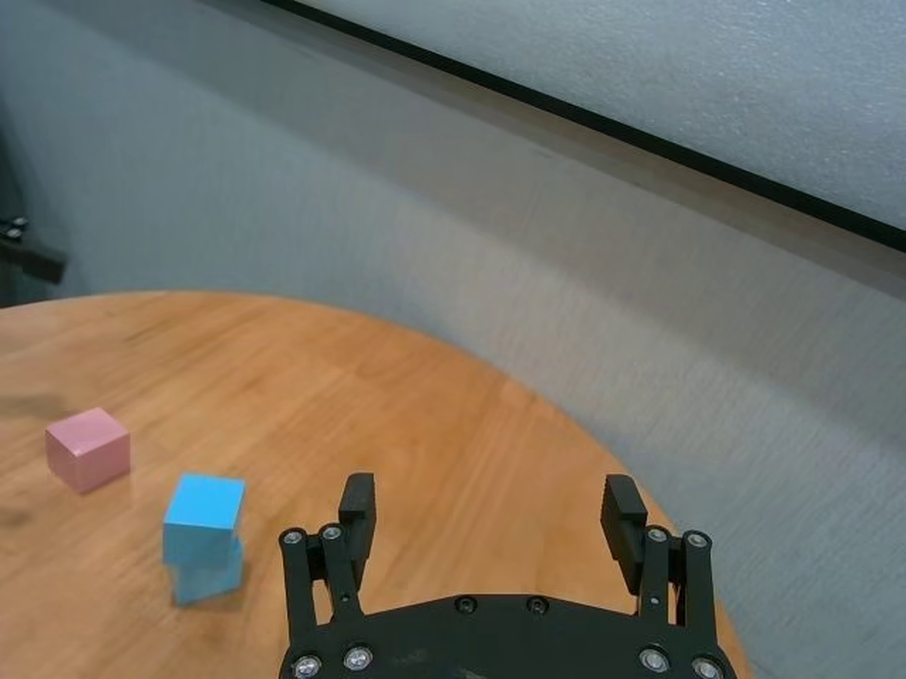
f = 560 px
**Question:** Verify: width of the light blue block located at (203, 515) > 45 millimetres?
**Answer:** No.

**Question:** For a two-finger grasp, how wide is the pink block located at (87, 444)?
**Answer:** Approximately 4.7 centimetres.

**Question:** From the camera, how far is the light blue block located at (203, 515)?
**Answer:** Its depth is about 25.2 centimetres.

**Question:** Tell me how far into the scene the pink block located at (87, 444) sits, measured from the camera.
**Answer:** That's 30.2 centimetres.

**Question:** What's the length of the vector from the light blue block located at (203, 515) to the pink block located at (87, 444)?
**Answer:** Somewhere around 10.2 centimetres.

